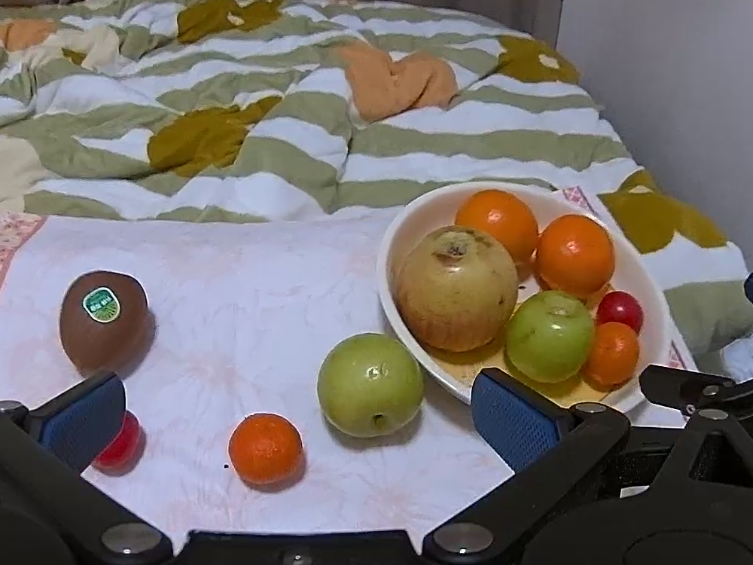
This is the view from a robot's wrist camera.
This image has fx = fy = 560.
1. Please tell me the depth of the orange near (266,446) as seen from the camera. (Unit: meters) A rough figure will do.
It's 0.26 meters away.
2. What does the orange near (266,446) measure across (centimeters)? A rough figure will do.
Around 4 centimeters, I'd say.
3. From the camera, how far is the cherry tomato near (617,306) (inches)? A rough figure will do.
The cherry tomato near (617,306) sits about 13 inches away.
